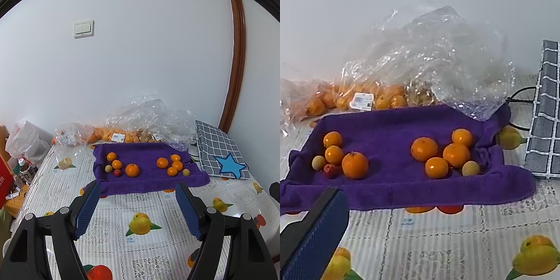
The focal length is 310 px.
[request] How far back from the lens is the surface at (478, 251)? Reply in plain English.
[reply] I'd estimate 34.6 cm.
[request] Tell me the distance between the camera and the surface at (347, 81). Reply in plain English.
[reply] It's roughly 70.0 cm from the lens.
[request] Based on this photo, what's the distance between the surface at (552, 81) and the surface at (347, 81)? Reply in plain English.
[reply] 44.8 cm
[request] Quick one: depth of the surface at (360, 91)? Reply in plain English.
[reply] About 68.6 cm.
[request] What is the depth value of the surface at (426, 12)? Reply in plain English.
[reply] Approximately 64.4 cm.
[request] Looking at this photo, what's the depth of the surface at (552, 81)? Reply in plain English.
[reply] Somewhere near 51.8 cm.
